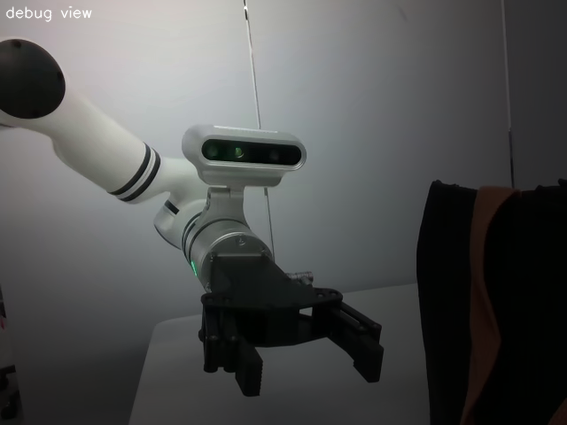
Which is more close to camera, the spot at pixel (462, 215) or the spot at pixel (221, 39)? The spot at pixel (462, 215)
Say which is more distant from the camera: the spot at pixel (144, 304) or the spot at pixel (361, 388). The spot at pixel (144, 304)
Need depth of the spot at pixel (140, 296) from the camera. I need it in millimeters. About 803mm
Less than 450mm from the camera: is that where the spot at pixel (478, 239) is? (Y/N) Y
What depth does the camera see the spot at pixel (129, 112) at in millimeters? About 776mm
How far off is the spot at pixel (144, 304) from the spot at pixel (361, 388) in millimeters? About 414mm
